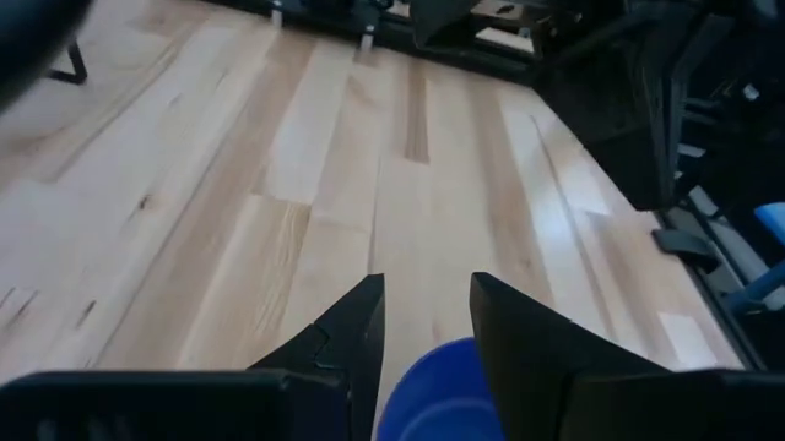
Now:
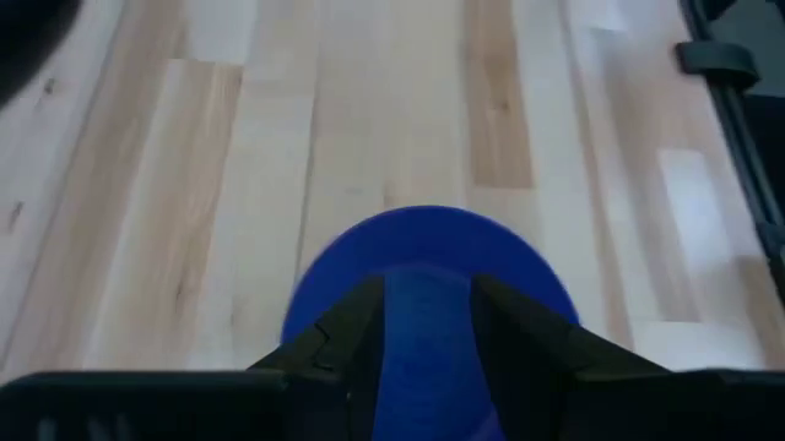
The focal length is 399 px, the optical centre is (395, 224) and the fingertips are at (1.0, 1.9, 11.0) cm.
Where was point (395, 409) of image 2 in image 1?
out of view
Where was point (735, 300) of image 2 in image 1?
out of view
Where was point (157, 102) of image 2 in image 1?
[235, 226]
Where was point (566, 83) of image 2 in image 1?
[573, 250]
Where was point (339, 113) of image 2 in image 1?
[391, 254]
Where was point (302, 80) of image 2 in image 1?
[361, 223]
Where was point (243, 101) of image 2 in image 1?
[309, 235]
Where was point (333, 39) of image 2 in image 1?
[386, 195]
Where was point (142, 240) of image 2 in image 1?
[206, 349]
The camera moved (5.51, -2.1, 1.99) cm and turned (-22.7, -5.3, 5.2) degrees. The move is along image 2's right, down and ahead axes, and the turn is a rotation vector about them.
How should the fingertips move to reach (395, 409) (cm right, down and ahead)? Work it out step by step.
Match in image 1: out of view, so can't triangulate
Estimated depth ≈ 16.2 cm
Right of the camera = (x - centre x) * depth / focal length = (395 - 395) * 16.2 / 399 = 0.0 cm
Down from the camera = (y - centre y) * depth / focal length = (409 - 224) * 16.2 / 399 = 7.5 cm
Offset = (right, down, depth) - fingertips = (0.0, 7.5, 16.2) - (1.0, 1.9, 11.0) = (-1.0, 5.6, 5.2) cm
If I closed now, would that point be between the fingertips? no
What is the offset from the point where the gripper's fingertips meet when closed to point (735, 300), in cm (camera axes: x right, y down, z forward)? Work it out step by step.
Match in image 1: out of view, so can't triangulate
Estimated depth ≈ 23.8 cm
Right of the camera ≈ 20.6 cm
Down from the camera ≈ 4.6 cm
Offset = (right, down, depth) - fingertips = (20.6, 4.6, 23.8) - (1.0, 1.9, 11.0) = (19.6, 2.7, 12.8) cm
If I closed now, would that point be between the fingertips? no
